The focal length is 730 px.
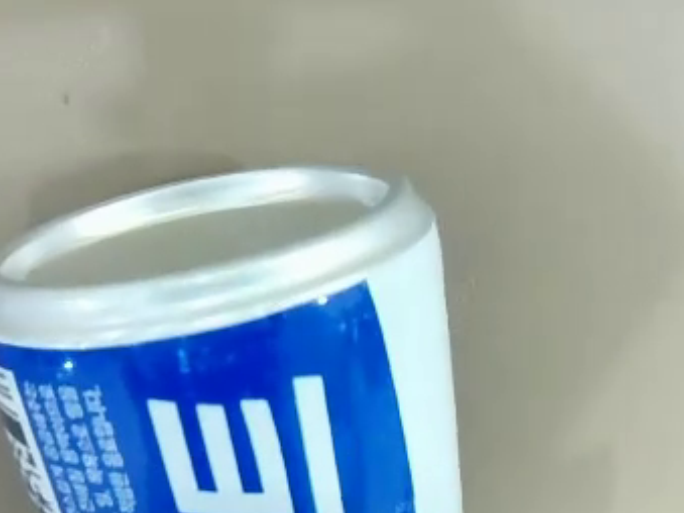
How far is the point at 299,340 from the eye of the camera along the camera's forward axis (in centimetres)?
6.7

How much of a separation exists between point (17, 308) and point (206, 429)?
22 mm

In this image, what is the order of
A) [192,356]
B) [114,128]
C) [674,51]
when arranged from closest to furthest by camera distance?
[192,356] < [114,128] < [674,51]

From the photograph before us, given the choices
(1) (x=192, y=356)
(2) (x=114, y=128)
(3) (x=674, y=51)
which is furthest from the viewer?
(3) (x=674, y=51)

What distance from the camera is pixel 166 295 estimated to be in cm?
6.3

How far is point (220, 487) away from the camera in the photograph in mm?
66

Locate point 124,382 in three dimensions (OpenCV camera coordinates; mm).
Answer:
(-20, 11, 64)

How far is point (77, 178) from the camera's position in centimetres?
9.2

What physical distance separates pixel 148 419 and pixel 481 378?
71mm

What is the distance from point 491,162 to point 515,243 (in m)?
0.014

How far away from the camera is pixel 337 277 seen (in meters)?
0.068

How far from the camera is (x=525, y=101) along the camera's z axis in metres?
0.108

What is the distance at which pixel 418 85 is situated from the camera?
102 millimetres

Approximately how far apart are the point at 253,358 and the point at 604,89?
78 millimetres

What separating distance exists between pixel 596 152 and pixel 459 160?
25 millimetres

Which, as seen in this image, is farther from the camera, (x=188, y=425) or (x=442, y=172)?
(x=442, y=172)

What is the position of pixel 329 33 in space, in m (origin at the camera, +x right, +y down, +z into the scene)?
(-0.001, -0.030, 0.096)

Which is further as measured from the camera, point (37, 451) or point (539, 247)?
point (539, 247)

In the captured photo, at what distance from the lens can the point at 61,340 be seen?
0.063 metres

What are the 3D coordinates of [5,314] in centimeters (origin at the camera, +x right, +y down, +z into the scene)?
(-3.3, 0.5, 6.6)

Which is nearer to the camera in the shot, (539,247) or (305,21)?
(305,21)

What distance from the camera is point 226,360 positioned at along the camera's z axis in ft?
0.211

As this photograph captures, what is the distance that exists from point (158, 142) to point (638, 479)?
4.67 inches
